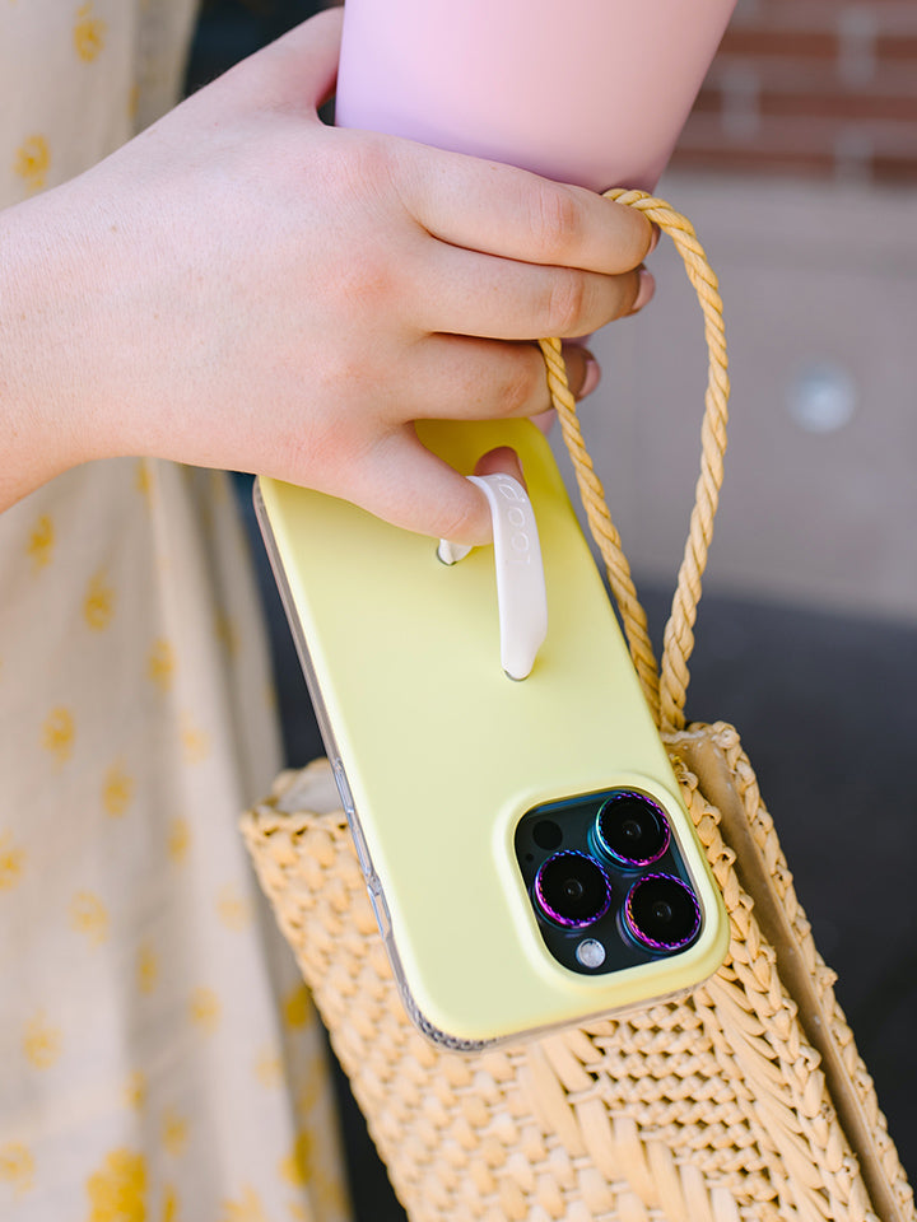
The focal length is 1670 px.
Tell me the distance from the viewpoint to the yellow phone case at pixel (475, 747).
0.400 m
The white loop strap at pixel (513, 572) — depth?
0.394 m
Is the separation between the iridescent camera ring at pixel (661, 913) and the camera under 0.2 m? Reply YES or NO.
NO
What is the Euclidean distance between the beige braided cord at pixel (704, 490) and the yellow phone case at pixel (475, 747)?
0.086 m
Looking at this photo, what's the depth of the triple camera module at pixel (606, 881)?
0.393 m
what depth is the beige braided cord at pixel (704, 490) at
0.414 m
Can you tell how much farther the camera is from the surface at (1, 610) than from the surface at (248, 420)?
0.128 m
